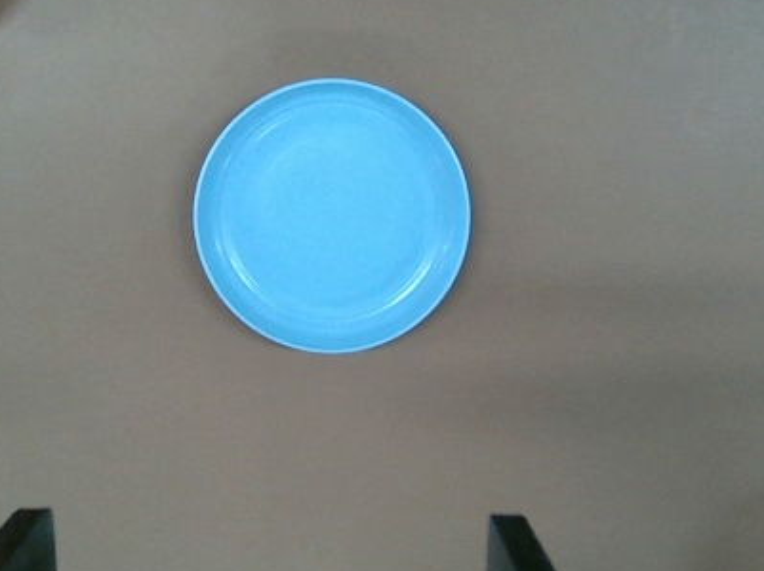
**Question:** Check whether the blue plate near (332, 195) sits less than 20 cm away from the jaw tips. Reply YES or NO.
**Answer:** NO

